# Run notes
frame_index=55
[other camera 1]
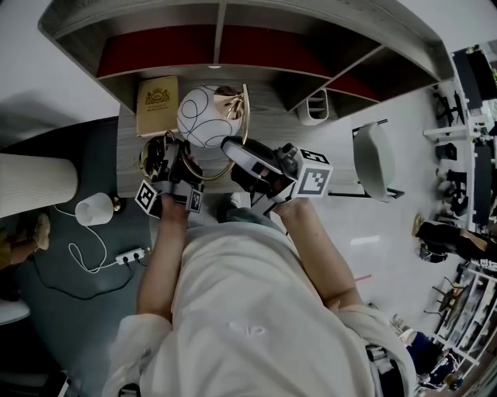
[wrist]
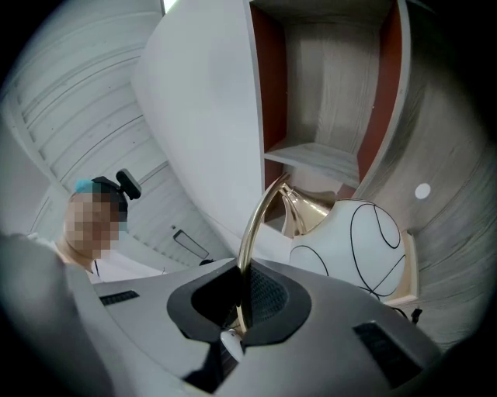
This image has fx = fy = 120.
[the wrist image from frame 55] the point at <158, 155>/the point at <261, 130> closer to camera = point at <261, 130>
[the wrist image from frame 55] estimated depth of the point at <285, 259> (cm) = 112.8
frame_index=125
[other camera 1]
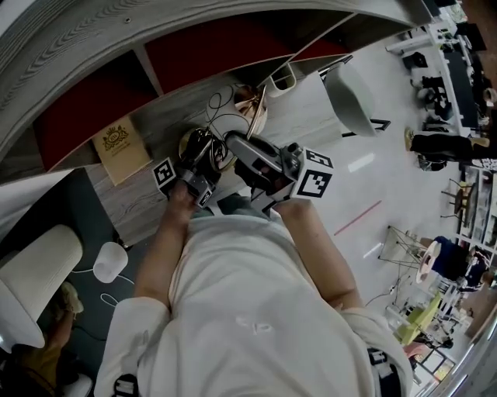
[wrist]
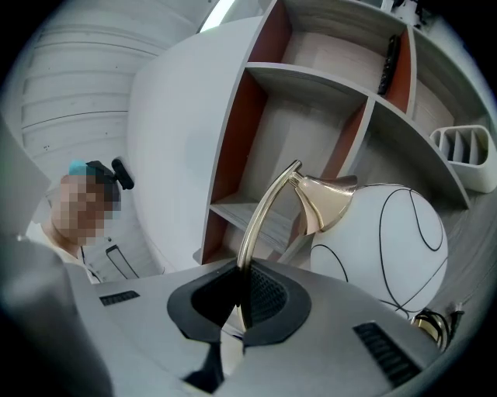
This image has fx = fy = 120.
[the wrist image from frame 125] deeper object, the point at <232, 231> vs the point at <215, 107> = point at <232, 231>
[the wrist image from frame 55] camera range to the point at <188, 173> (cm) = 119.4
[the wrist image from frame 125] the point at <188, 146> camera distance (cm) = 45.1
